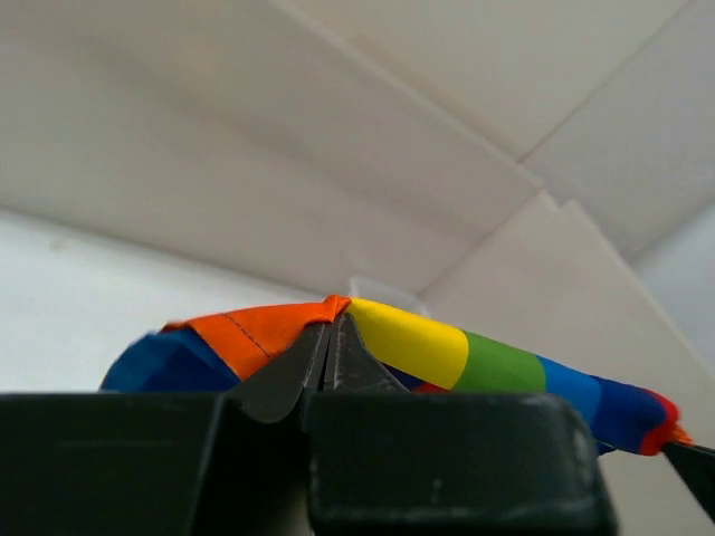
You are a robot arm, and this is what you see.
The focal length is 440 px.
Check: pixel (113, 151) nearer than 20 in to camera?
No.

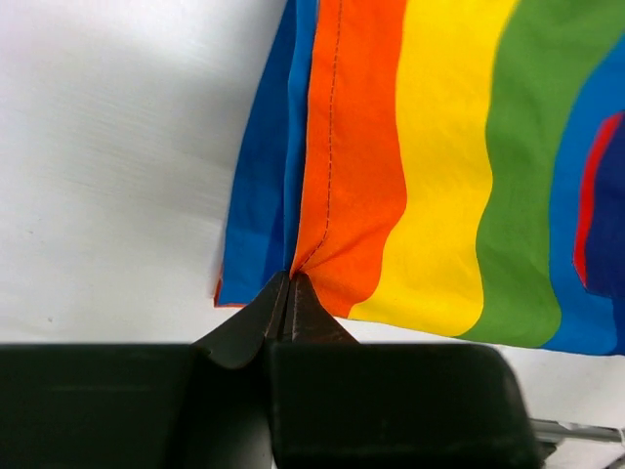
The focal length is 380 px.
Check: pixel (436, 69) nearer than 5 in to camera?
No.

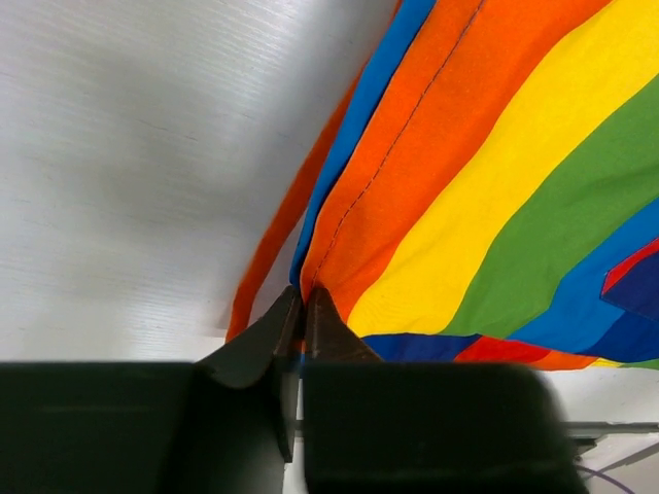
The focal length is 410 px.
Check: pixel (313, 77) nearer than 3 in to camera?
No.

